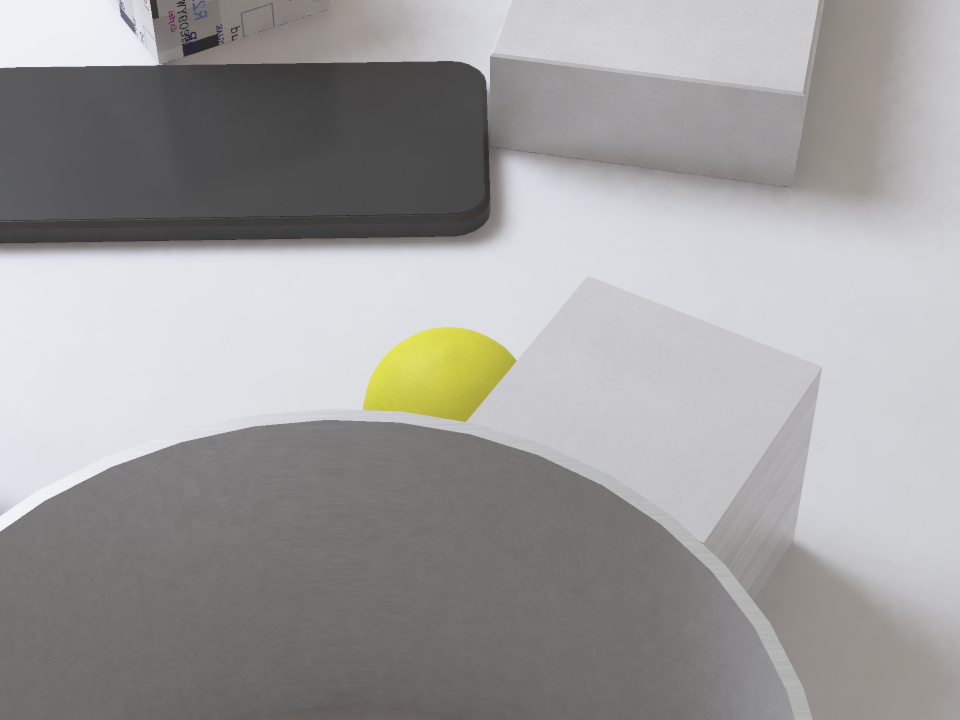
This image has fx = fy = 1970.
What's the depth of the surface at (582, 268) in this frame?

55.9 cm.

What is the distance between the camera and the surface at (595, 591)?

39.4 cm.

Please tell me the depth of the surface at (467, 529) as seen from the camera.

40.2 cm.

